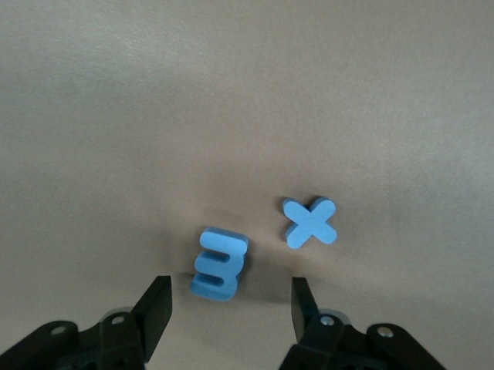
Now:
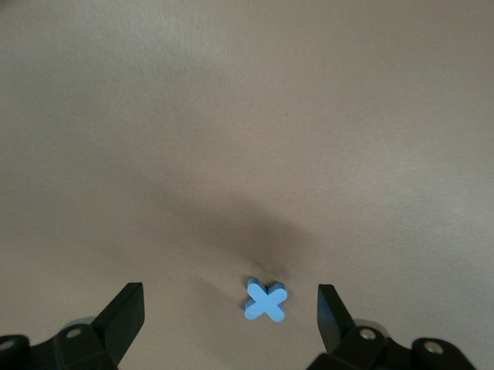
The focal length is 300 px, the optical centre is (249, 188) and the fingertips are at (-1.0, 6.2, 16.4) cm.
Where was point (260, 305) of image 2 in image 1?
[305, 227]
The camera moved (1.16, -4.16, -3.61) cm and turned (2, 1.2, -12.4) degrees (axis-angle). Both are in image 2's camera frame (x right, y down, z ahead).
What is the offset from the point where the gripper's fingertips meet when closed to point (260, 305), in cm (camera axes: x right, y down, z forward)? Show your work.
Match in image 1: (305, 227)
Lens distortion: small
Corrected for the turn = (305, 227) rotated by (-2, -1.2, 12.4) degrees = (288, 248)
Disparity in y = 248 - 305 = -57 px
Pixels from centre = 248 - 188 = 60 px
Depth = (focal length * move down - pixels from centre * move ahead) / disparity = (300 * (-4.16) - 60 * (-3.61)) / (-57) = (-1248 - (-216.6)) / (-57) = -1031.4 / (-57) = 18.1 cm
Right of the camera = (x - centre x) * depth / focal length = (260 - 249) * 18.1 / 300 = 0.7 cm
Down from the camera = (y - centre y) * depth / focal length = (305 - 188) * 18.1 / 300 = 7.1 cm
Offset = (right, down, depth) - fingertips = (0.7, 7.1, 18.1) - (-1.0, 6.2, 16.4) = (1.7, 0.9, 1.7) cm
Is that point where the fingertips would close? no
